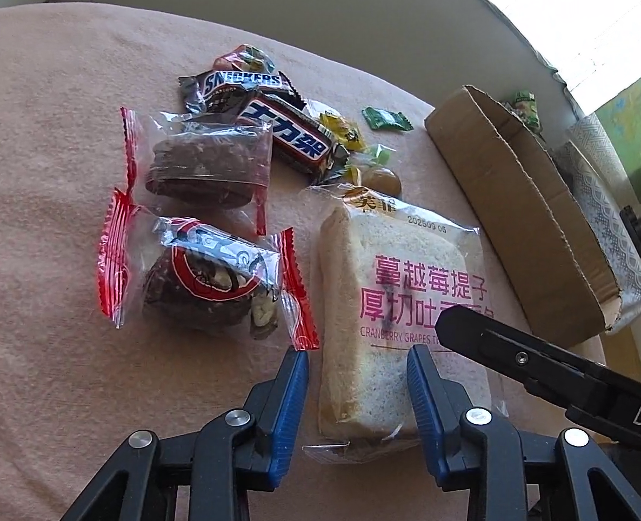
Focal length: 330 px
camera to the surface at (144, 185) distance pls
Give it in mm. 125 millimeters.
Can you tell how far the surface at (328, 236) is from the camera? Give it in mm. 150 millimeters.
Between the surface at (591, 215) and the surface at (600, 249), what's the distance? Give it in mm. 927 millimeters.
Say how far the surface at (544, 414) is from the surface at (144, 185). Give it in mm. 299 millimeters.
